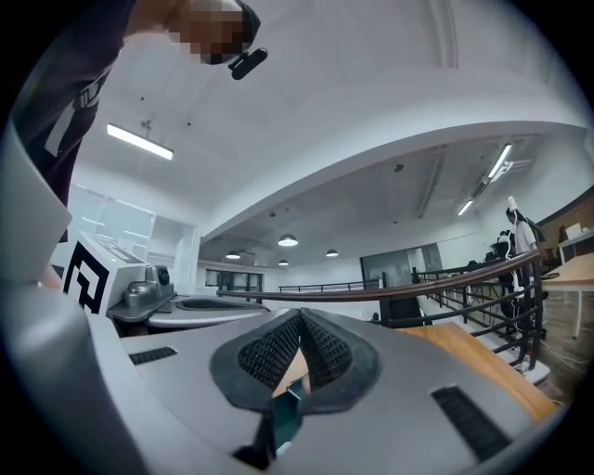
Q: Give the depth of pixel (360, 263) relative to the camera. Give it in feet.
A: 22
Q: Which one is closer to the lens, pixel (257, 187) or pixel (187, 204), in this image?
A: pixel (257, 187)
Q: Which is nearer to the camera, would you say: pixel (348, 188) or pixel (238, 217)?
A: pixel (238, 217)
